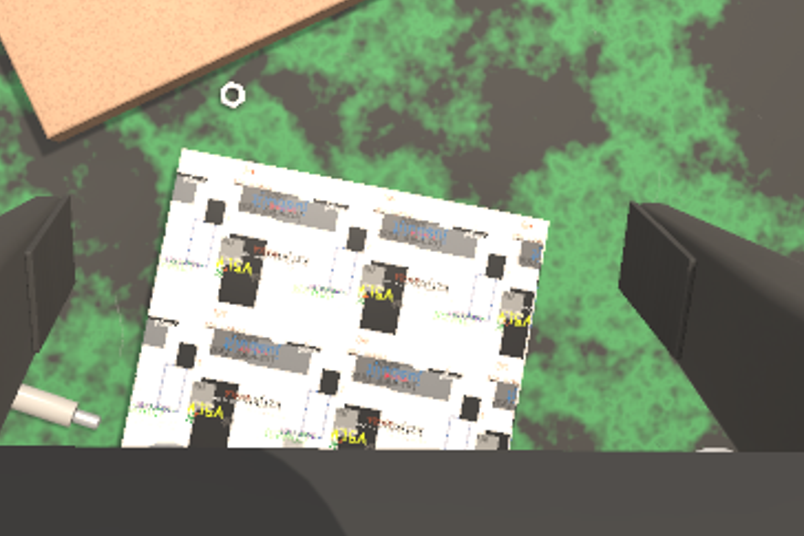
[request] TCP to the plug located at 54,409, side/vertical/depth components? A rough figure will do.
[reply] Looks like 10 cm left, 15 cm down and 19 cm forward.
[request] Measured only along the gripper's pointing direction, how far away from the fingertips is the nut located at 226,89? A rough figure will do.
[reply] Still 24 cm.
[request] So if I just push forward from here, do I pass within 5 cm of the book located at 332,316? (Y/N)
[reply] N
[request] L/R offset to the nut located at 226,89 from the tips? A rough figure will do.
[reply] My estimate is 3 cm left.
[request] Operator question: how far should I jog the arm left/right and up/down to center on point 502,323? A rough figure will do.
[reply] Needs 8 cm right and 12 cm down to point at point 502,323.
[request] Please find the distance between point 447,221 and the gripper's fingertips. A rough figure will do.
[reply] That's about 23 cm.
